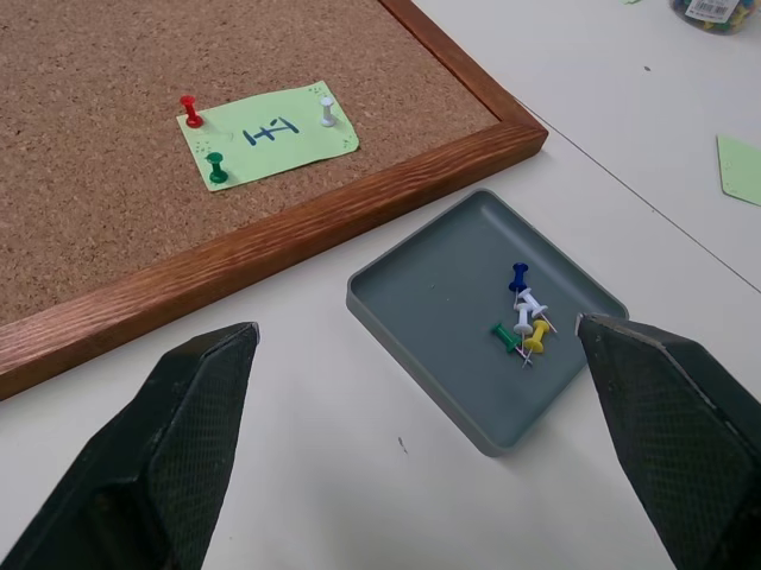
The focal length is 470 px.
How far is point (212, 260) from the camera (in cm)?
18.0
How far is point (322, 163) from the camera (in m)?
0.217
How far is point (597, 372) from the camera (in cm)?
9.4
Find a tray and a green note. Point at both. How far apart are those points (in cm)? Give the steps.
Tray: pixel (476, 312), depth ≈ 20.1 cm
Green note: pixel (270, 135), depth ≈ 21.9 cm
Gap across the image ≈ 12.4 cm
Depth gap = 21.9 - 20.1 = 1.8 cm
Total distance = √(gap across the image² + depth gap²) = √(12.4² + 1.8²) = 12.5 cm
